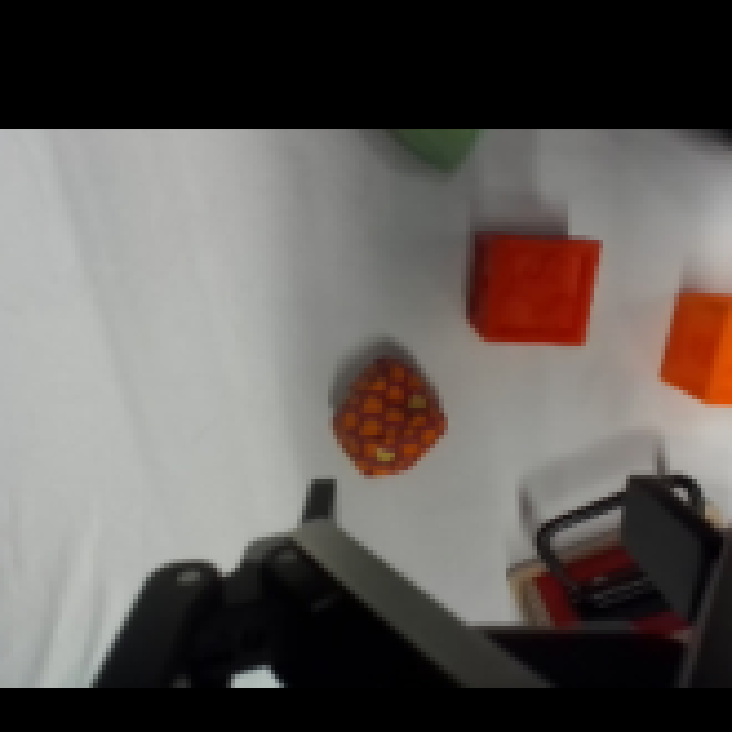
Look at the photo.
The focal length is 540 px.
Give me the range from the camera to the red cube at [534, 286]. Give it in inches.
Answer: 11.3 in
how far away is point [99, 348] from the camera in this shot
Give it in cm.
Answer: 35.1 cm
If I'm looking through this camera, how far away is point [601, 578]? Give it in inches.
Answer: 13.8 in
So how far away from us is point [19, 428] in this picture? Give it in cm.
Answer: 36.6 cm
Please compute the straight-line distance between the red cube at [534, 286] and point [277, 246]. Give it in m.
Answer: 0.153 m
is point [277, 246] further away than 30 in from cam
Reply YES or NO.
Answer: NO
